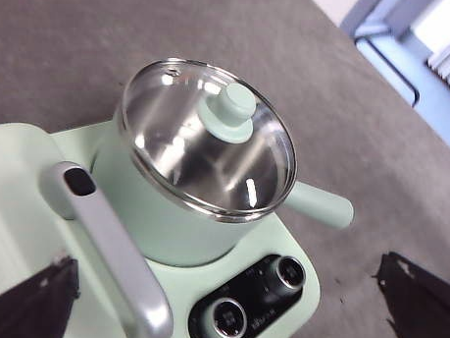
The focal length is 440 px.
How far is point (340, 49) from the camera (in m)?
0.918
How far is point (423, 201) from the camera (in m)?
0.722
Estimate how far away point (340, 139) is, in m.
0.717
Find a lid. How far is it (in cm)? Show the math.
Position in the image: (210, 141)
Endpoints: (132, 80), (284, 198)
Size in the image = sqrt((284 - 132)**2 + (198 - 80)**2) = 192 px
Actual size ~ 15.2 cm
Distance = focal length * actual size / size in the image = 440 * 15.2 / 192 = 34.8 cm
